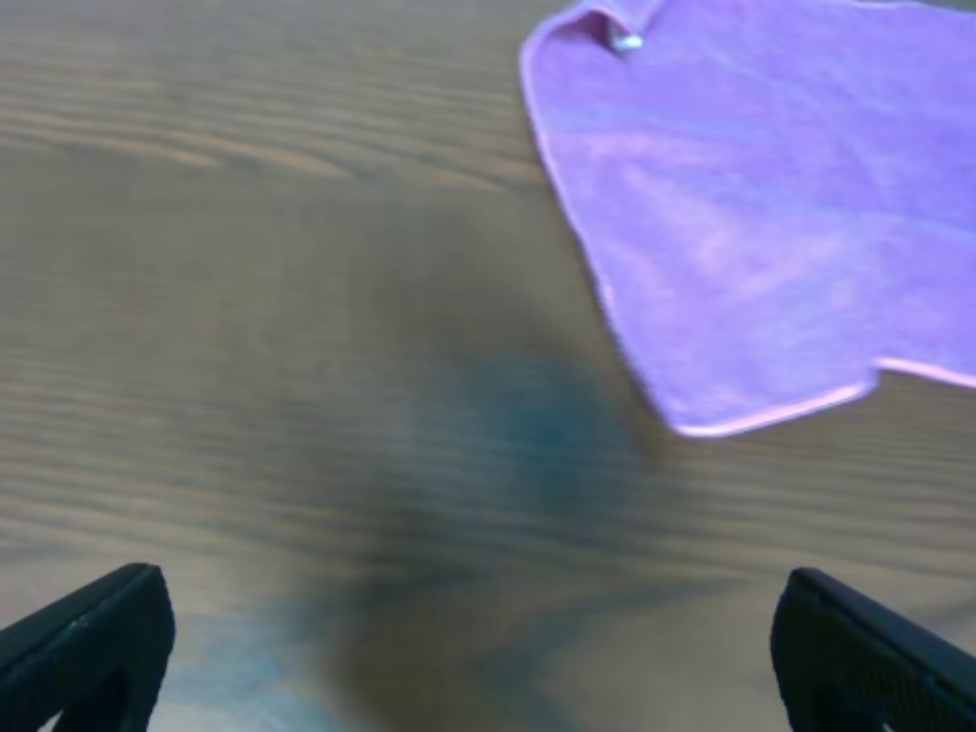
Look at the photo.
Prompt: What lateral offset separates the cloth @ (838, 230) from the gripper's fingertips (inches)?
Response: 7.4 in to the right.

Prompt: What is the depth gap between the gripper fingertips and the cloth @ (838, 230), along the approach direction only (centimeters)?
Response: 26.0 cm.

